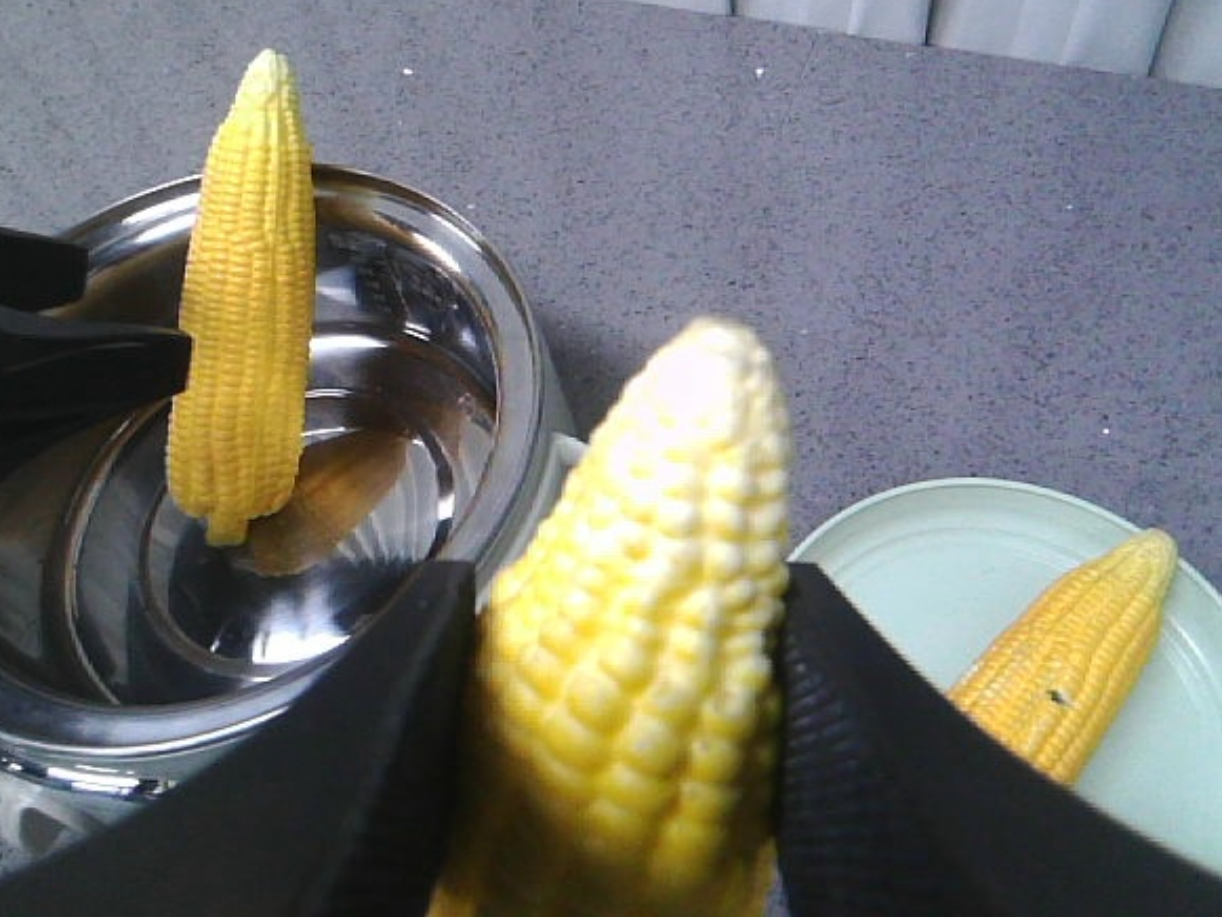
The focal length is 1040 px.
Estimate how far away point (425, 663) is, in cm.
9.2
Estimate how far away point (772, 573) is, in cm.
10.5
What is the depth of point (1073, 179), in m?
0.563
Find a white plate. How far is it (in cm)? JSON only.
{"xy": [941, 560], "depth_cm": 43.9}
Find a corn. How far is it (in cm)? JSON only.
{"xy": [621, 705], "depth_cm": 9.7}
